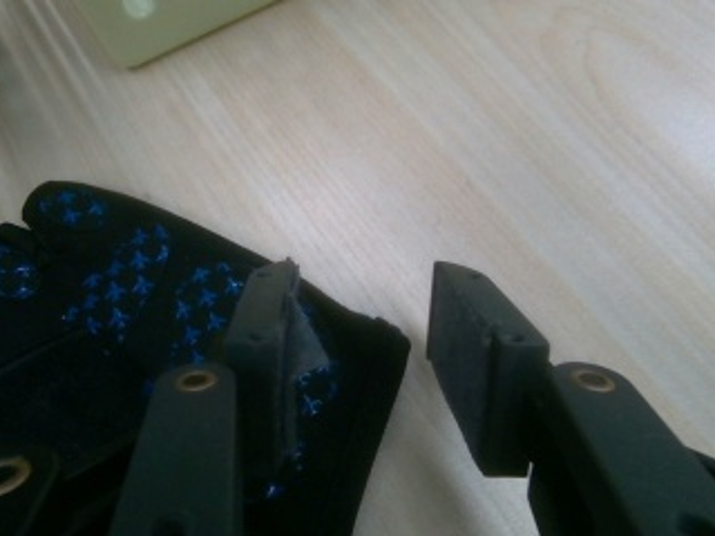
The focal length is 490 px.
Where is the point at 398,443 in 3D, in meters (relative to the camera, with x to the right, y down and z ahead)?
(0.009, 0.040, 0.111)

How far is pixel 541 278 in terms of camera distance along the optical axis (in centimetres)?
12.9

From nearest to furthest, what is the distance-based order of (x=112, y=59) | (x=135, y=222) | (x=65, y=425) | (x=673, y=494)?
(x=673, y=494) < (x=65, y=425) < (x=135, y=222) < (x=112, y=59)

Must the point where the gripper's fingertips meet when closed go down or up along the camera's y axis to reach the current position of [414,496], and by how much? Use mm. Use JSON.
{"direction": "down", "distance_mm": 42}

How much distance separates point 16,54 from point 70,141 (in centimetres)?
4.3

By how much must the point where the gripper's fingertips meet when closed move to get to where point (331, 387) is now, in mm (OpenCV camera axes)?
(-5, 17, -9)

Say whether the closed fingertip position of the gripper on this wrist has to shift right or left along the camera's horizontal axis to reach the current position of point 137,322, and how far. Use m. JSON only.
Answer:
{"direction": "left", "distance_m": 0.051}

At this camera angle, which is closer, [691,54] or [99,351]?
[99,351]

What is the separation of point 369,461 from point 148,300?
0.062m

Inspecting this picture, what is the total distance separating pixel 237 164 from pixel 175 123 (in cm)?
2.5

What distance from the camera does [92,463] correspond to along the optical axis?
6.0cm

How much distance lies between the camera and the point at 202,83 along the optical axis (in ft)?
0.485

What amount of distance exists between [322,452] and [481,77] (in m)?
0.119

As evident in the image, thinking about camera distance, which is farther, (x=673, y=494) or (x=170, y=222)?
(x=170, y=222)

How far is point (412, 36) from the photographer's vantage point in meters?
0.158

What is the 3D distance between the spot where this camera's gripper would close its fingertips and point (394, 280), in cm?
1.8

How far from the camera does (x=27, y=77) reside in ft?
0.480

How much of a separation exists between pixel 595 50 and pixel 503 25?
0.029 metres

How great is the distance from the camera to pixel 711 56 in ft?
0.522

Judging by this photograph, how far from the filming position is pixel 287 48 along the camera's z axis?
0.506 ft

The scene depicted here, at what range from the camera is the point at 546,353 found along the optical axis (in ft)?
0.233

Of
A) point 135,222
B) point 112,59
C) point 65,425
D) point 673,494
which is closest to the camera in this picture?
point 673,494

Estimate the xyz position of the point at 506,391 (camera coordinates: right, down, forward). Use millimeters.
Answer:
(22, 18, 73)

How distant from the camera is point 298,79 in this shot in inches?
5.89

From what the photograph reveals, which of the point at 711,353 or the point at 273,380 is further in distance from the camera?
the point at 711,353

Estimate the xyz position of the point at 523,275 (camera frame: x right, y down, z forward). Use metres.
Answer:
(0.043, 0.002, 0.129)

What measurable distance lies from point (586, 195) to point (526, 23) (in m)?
0.064
